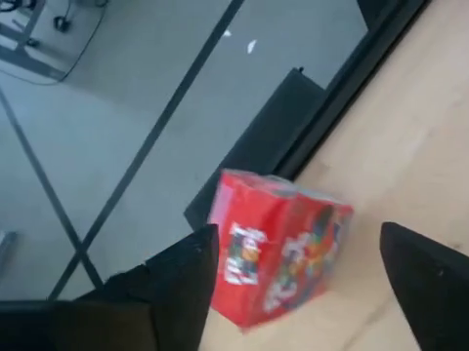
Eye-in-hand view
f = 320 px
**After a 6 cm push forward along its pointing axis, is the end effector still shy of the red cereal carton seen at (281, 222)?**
Nope

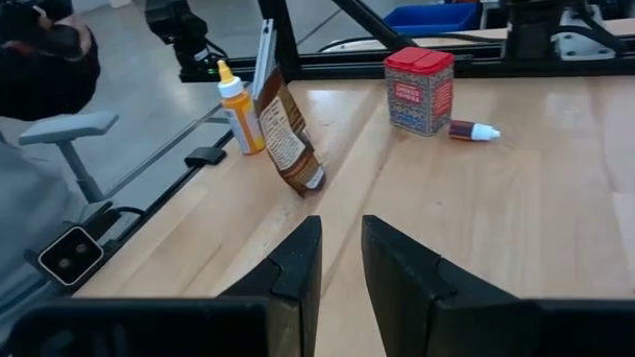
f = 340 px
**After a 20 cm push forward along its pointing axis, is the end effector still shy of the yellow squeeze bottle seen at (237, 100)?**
Yep

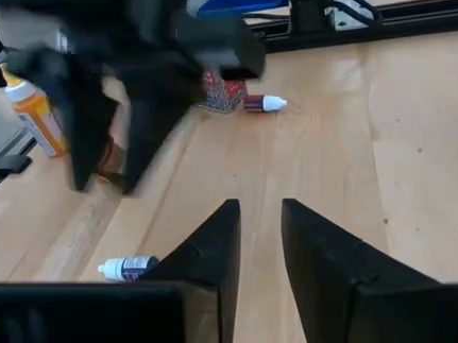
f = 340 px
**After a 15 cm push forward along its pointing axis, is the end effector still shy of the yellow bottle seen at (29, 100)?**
Yep

